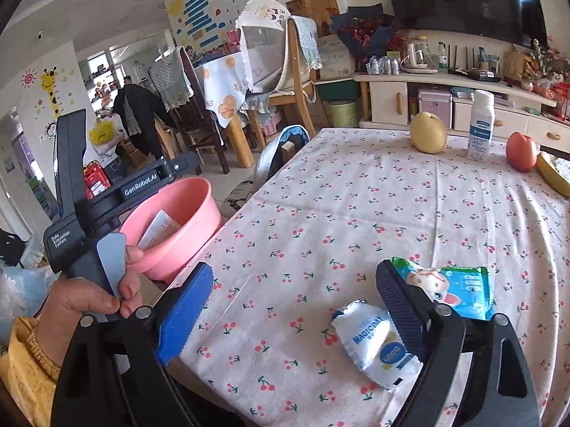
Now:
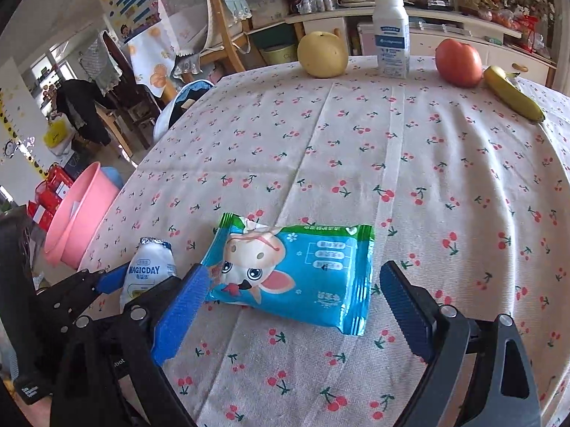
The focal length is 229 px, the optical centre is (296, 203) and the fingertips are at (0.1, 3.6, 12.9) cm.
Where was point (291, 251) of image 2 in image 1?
[452, 282]
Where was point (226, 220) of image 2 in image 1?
[396, 261]
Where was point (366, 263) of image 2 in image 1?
[488, 287]
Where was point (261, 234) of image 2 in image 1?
[431, 272]
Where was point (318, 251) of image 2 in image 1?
[466, 281]
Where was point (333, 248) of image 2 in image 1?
[473, 279]
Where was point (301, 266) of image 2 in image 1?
[460, 290]
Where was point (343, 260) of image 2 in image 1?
[480, 285]
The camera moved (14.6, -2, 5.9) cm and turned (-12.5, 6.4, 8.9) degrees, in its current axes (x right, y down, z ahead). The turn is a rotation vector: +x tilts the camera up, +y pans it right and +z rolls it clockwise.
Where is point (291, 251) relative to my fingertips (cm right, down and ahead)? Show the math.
Match in image 1: (452, 282)
Lens distortion: too large to triangulate
Depth ≈ 14.3 cm
Right of the camera = (x - centre x) · depth / focal length = (291 - 296) · 14.3 / 229 = -0.3 cm
Down from the camera = (y - centre y) · depth / focal length = (251 - 203) · 14.3 / 229 = 3.0 cm
From the fingertips = (right, down, depth) - fingertips = (-0.3, 3.0, 14.3) - (0.1, 3.6, 12.9) = (-0.4, -0.6, 1.4) cm
Between the fingers? maybe
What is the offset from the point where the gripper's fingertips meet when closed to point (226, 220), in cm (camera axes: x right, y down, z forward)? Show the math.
Match in image 1: (396, 261)
Lens distortion: too large to triangulate
Depth ≈ 17.6 cm
Right of the camera ≈ -5.6 cm
Down from the camera ≈ 1.4 cm
From the fingertips = (right, down, depth) - fingertips = (-5.6, 1.4, 17.6) - (0.1, 3.6, 12.9) = (-5.7, -2.2, 4.7) cm
Between the fingers? no
